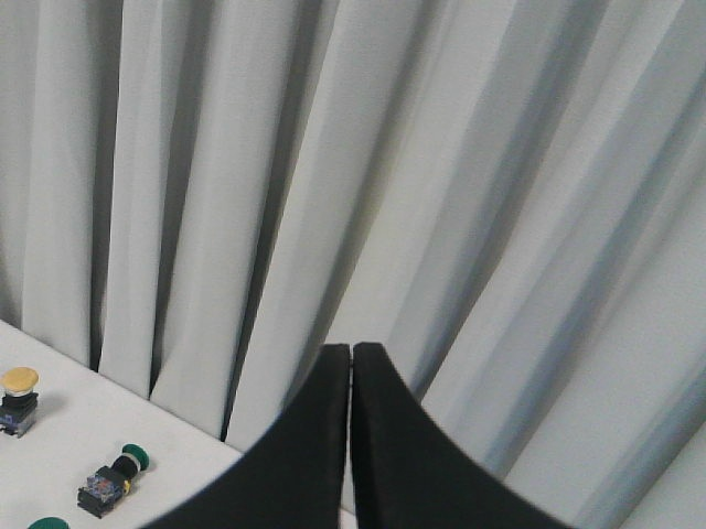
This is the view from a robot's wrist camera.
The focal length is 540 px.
Query: Would point 105,421 be farther from the viewpoint than point 357,55? Answer yes or no.
Result: yes
Query: Please tell me whether point 381,385 or the curtain at 441,165 is farther from the camera.
Result: the curtain at 441,165
Query: What is the distance between the camera and point 305,219, in cm?
Result: around 54.8 centimetres
Query: Which one is closer up, point 371,435 or point 541,180?
Result: point 371,435
Query: Let me know the depth of point 399,55. I need it in cm.
Result: around 49.6 centimetres
